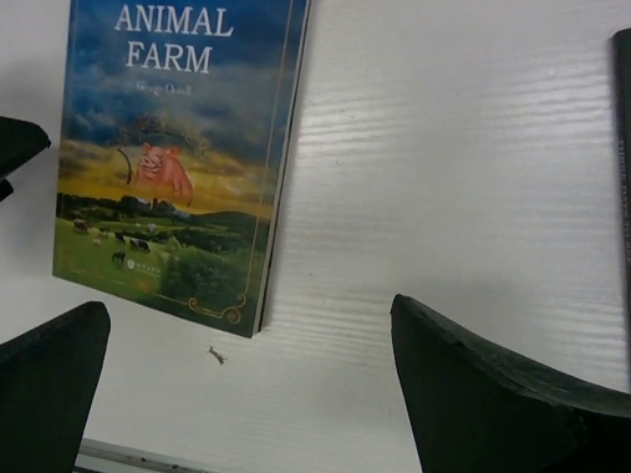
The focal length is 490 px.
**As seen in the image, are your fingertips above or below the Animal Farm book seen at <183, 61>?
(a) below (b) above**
(a) below

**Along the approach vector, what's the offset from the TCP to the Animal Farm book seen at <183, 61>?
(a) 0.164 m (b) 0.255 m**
(a) 0.164 m

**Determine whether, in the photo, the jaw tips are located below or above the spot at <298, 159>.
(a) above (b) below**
(b) below

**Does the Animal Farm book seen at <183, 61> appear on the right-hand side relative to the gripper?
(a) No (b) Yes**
(a) No

